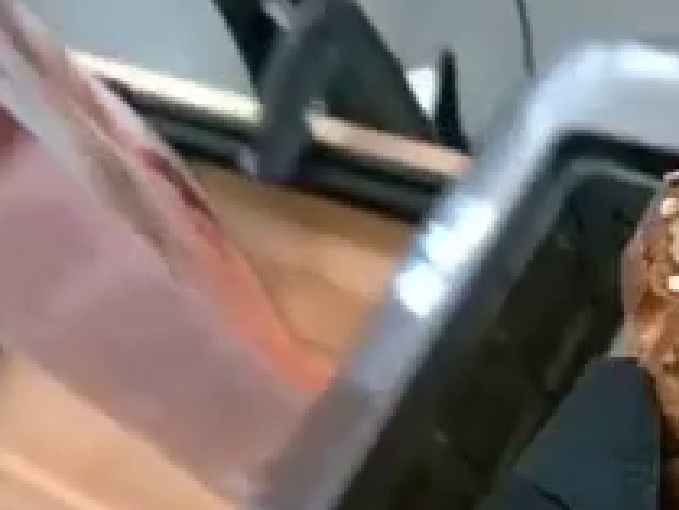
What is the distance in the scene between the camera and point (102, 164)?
334 mm

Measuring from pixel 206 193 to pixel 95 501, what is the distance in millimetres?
148

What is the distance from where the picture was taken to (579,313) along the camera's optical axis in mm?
223

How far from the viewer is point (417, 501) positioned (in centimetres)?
21.0

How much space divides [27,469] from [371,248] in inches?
6.70

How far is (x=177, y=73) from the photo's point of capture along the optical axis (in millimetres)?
1965

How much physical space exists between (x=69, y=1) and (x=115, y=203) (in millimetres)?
2041

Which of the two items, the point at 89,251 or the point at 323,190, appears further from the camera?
the point at 323,190

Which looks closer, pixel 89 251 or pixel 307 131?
pixel 89 251

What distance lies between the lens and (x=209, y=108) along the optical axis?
53.6 centimetres

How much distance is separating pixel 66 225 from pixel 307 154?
0.207 meters

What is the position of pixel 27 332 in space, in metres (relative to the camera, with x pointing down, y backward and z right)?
(0.021, -0.312, -0.082)

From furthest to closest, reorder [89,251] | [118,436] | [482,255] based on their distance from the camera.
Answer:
[118,436] > [89,251] > [482,255]

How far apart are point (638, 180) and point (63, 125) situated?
17.2 centimetres

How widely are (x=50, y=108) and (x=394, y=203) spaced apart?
0.183 m

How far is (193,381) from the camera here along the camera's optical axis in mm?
357

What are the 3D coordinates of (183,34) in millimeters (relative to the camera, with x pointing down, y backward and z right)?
(-411, -2034, -276)

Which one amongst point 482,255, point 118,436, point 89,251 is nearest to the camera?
point 482,255

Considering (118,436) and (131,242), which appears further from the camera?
(118,436)

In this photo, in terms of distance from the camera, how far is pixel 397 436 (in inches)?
8.35

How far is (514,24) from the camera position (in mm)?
1701

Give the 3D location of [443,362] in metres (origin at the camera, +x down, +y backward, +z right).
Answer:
(0.022, -0.217, 0.022)

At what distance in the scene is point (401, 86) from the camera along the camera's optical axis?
0.539 metres
